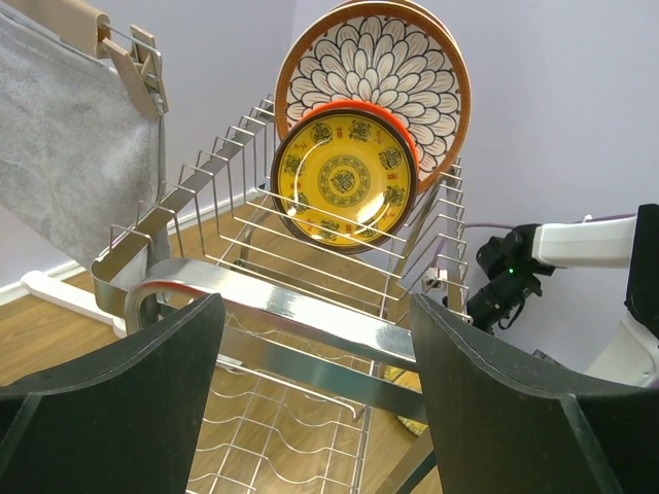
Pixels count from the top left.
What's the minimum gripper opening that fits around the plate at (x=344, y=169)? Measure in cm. 14.8 centimetres
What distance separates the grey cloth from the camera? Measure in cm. 34.5 centimetres
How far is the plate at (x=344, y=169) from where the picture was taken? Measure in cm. 42.6 centimetres
